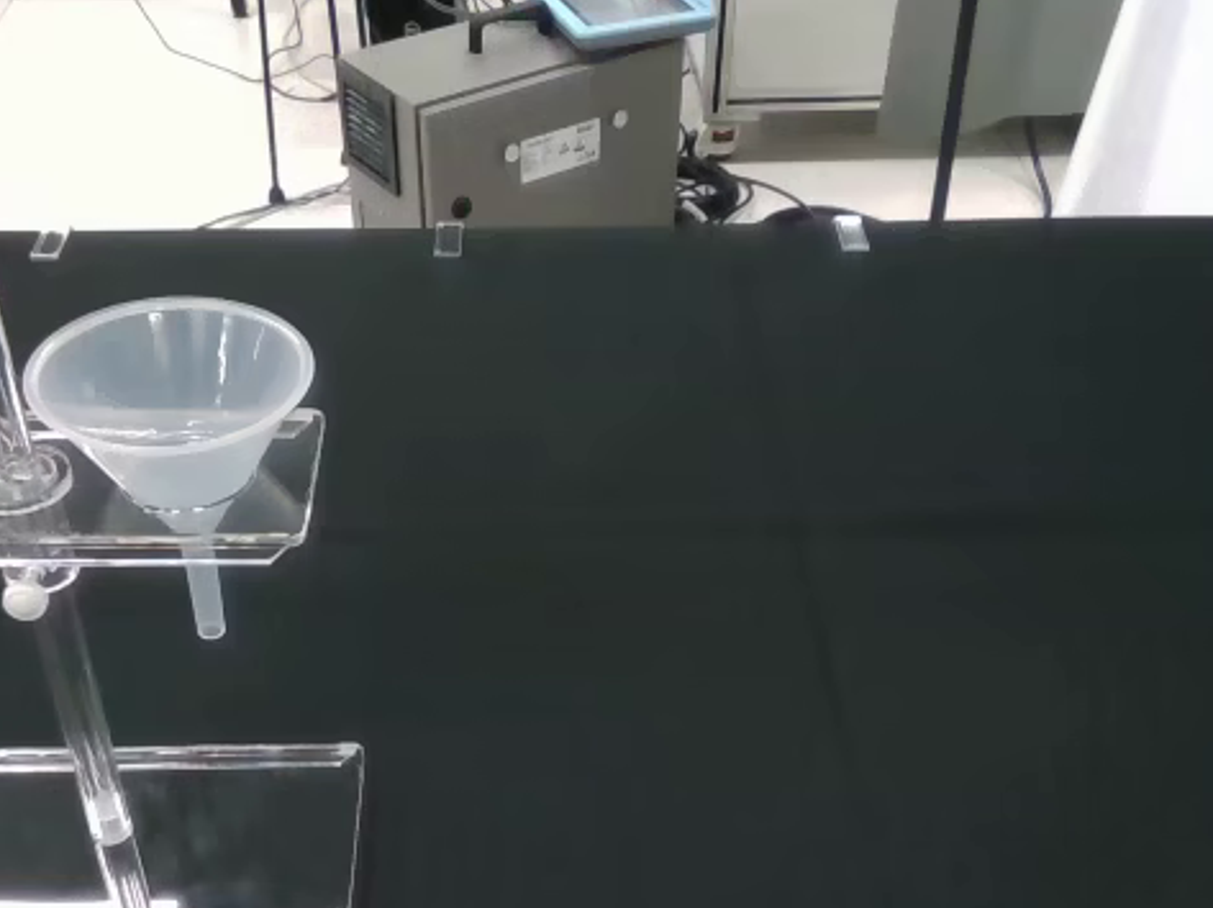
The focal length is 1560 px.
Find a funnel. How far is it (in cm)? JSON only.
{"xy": [173, 388], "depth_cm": 52.8}
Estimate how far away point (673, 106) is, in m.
1.911
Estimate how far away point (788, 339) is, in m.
0.946
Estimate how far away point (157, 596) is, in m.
0.763
